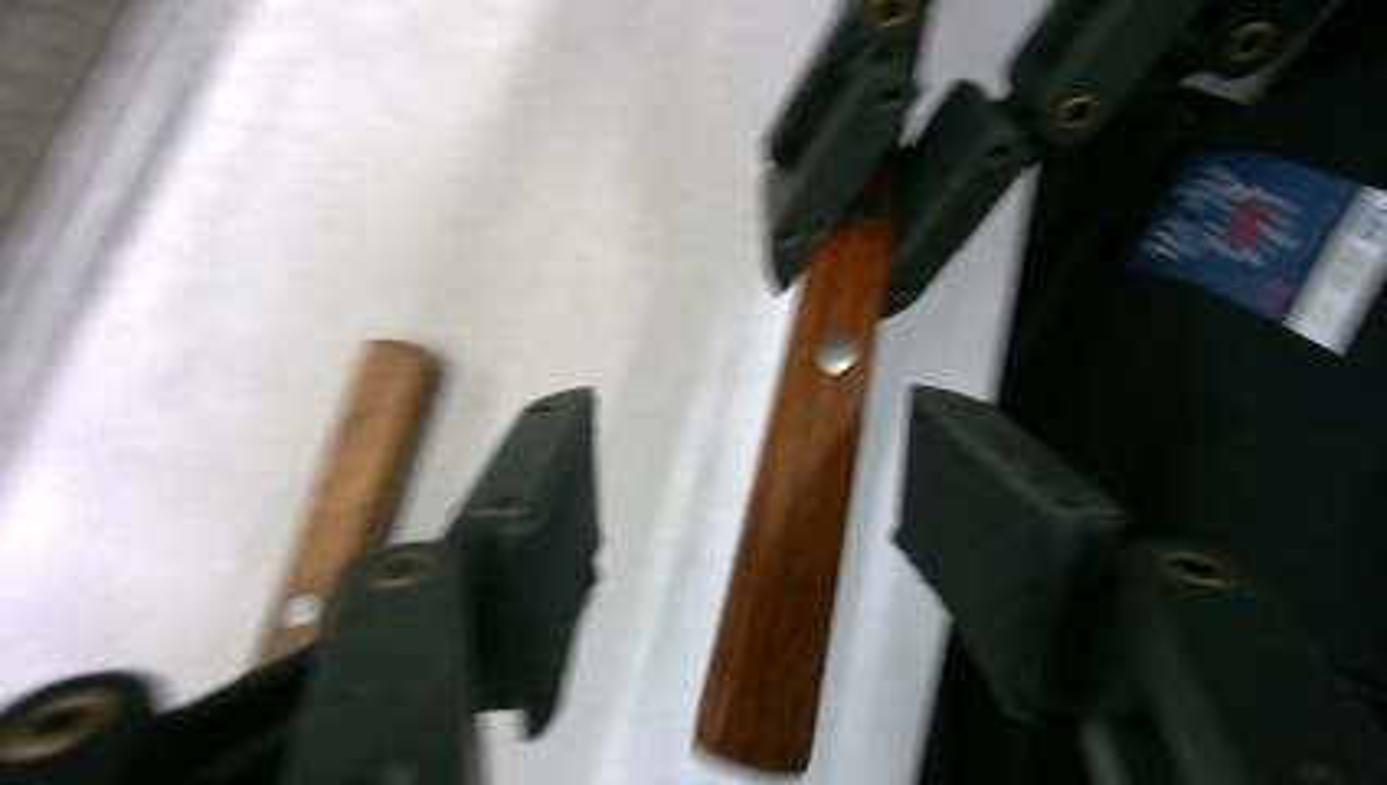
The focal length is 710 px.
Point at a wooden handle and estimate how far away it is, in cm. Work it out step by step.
Position in the image: (397, 367)
Endpoints: (316, 497), (387, 521)
Span in pixels = √((387 - 316)² + (521 - 497)²) = 75 px
Actual span ≈ 1.6 cm
Distance = focal length · actual span / span in pixels = 710 · 1.6 / 75 = 15.1 cm
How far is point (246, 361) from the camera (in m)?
0.17
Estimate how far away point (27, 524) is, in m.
0.16
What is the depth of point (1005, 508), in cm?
7.6
